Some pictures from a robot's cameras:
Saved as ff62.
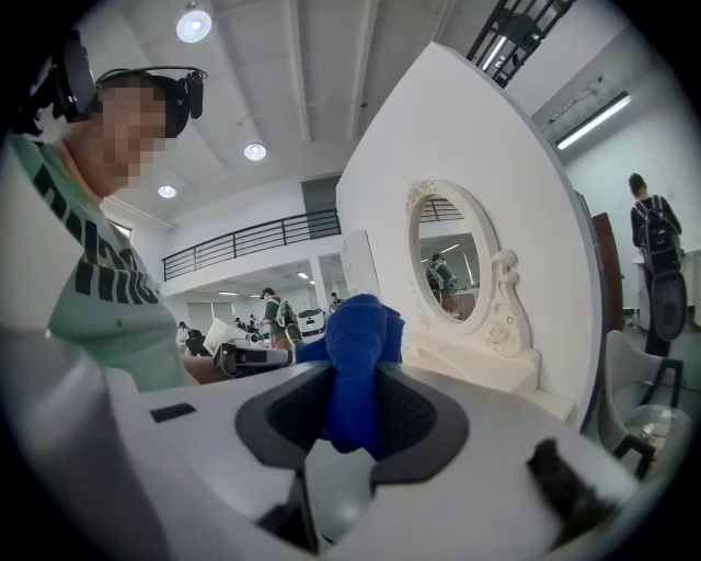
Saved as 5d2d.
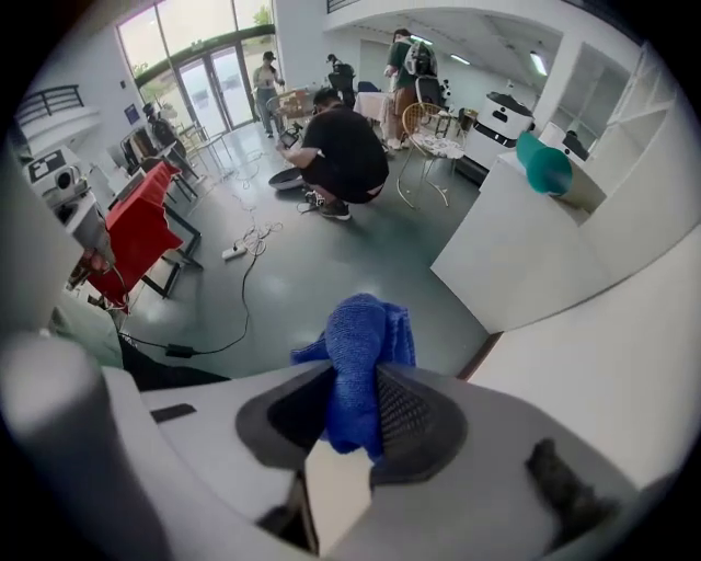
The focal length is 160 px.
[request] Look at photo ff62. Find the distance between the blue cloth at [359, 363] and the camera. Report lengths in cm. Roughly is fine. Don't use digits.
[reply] nine centimetres
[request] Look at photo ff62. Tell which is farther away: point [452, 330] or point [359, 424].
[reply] point [452, 330]
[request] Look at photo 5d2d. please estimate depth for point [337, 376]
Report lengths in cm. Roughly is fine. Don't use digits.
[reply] nine centimetres
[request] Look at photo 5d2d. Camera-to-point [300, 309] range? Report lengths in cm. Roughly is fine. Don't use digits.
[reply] ninety-four centimetres
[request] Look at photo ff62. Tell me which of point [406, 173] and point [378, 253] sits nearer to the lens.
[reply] point [406, 173]
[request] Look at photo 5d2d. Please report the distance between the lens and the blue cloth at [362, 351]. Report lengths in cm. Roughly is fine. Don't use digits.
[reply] ten centimetres
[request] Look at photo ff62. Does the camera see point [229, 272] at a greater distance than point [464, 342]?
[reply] yes
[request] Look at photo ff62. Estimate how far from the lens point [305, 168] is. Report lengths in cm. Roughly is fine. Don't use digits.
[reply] four hundred twenty-one centimetres
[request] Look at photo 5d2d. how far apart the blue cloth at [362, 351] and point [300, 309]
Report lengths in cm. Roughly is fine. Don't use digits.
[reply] ninety-one centimetres
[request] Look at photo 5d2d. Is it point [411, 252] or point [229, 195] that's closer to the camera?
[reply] point [411, 252]
